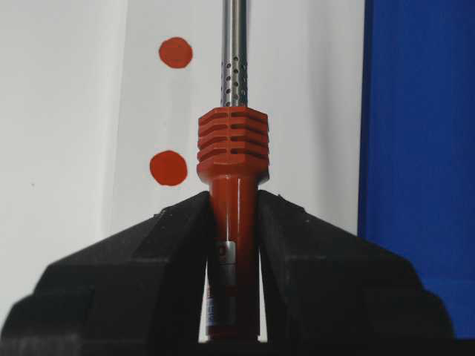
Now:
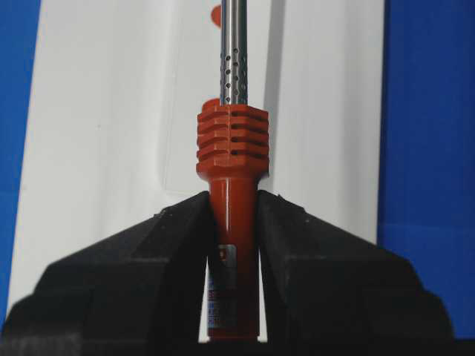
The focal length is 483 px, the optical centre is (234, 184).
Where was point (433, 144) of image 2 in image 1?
[421, 185]
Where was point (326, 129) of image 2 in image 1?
[299, 173]
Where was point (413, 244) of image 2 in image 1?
hidden
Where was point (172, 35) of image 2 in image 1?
[118, 74]
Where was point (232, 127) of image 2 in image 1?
moved
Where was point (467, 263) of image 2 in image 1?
[460, 317]
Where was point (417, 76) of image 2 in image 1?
[403, 106]
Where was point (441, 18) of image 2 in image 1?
[430, 39]
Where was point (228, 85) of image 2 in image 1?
moved
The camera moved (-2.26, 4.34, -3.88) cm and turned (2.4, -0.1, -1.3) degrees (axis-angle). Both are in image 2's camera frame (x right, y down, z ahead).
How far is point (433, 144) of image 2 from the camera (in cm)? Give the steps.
Match in image 1: (421, 185)
Lens distortion: small
With the camera's turn undone = (421, 185) rotated by (-2.4, 0.1, 1.3) degrees = (422, 210)
Parallax in y = 210 − 144 = 66 px
Pixels from centre = 210 − 184 = 26 px
Depth = (focal length × move down − pixels from centre × move ahead) / parallax = (483 × 4.34 − 26 × (-3.88)) / 66 = (2096.22 − (-100.88)) / 66 = 2197.1 / 66 = 33.3 cm
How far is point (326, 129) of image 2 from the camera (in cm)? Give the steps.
Match in image 1: (299, 173)
Lens distortion: small
With the camera's turn undone = (299, 173) rotated by (-2.4, 0.1, 1.3) degrees = (300, 195)
Parallax in y = 195 − 129 = 66 px
Pixels from centre = 195 − 184 = 11 px
Depth = (focal length × move down − pixels from centre × move ahead) / parallax = (483 × 4.34 − 11 × (-3.88)) / 66 = (2096.22 − (-42.68)) / 66 = 2138.9 / 66 = 32.4 cm
